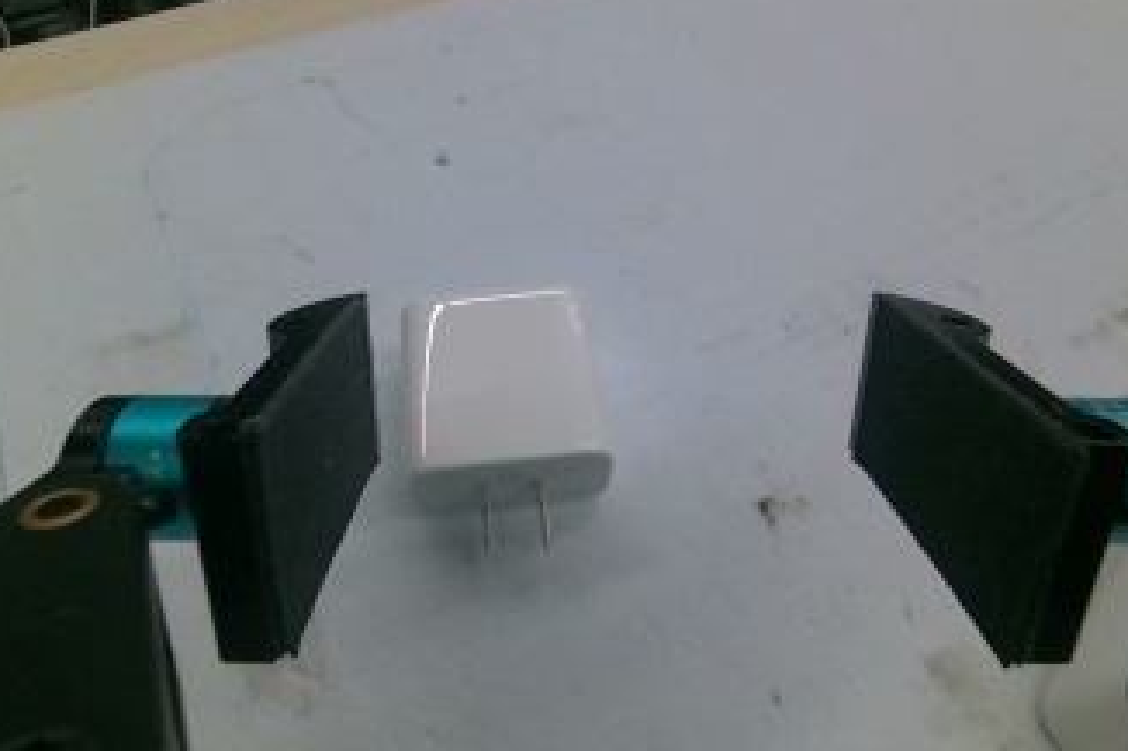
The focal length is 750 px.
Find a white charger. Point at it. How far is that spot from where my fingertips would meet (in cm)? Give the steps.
Where the fingertips would meet: pixel (614, 385), depth ≈ 11.4 cm
White charger: pixel (506, 413), depth ≈ 17.1 cm
Ahead = object depth - fingertip depth = 17.1 - 11.4 = 5.7 cm
Right of the fingertips ≈ -2.0 cm
Down from the fingertips ≈ 1.0 cm
Straight-line distance = √(ahead² + right² + down²) = √(5.7² + (-2.0)² + 1.0²) = 6.1 cm
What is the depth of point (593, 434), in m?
0.169
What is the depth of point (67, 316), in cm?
22.0
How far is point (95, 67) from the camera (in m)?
0.306
